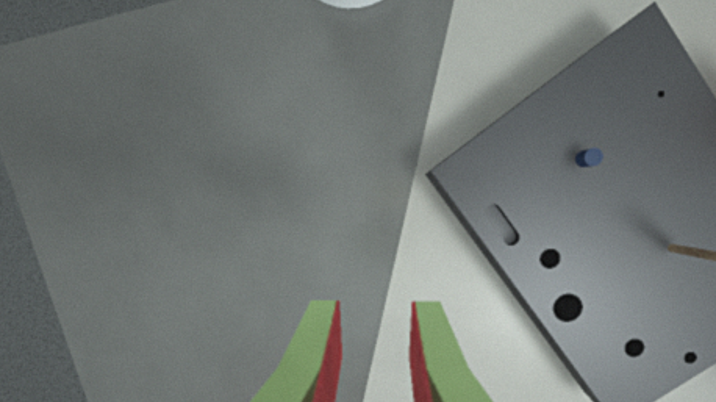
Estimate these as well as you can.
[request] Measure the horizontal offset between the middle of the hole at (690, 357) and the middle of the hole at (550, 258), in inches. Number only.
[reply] 4.3
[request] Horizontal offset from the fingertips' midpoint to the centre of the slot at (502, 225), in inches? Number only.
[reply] 3.0
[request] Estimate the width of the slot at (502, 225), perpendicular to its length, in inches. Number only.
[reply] 0.4
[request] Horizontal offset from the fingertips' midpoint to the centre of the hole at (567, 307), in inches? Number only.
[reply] 4.6
